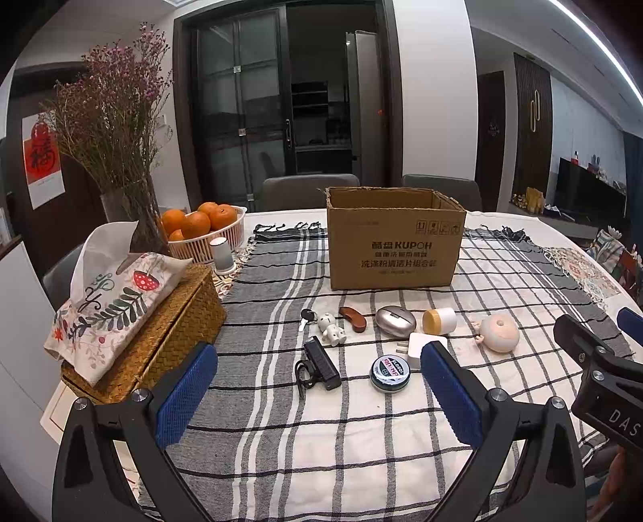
1. What's the camera's distance to the black clip light at (319,369)? Roughly is fine.
27 centimeters
2. What's the camera's distance to the floral cover at (133,321)? Roughly is fine.
21 centimeters
3. What's the camera's distance to pixel (239,97)? Roughly is fine.
134 centimeters
4. What's the camera's distance to the key at (306,317)? Roughly is fine.
38 centimeters
5. What's the camera's distance to the open cardboard box at (396,240)? Roughly is fine.
38 centimeters
6. What's the camera's distance to pixel (342,155)? Roughly is fine.
205 centimeters
7. For this image, determine the depth of the round tin at (388,372). Roughly is fine.
27 centimeters
8. I'd like the distance from the camera to the white figurine at (331,329). Roughly is fine.
33 centimeters
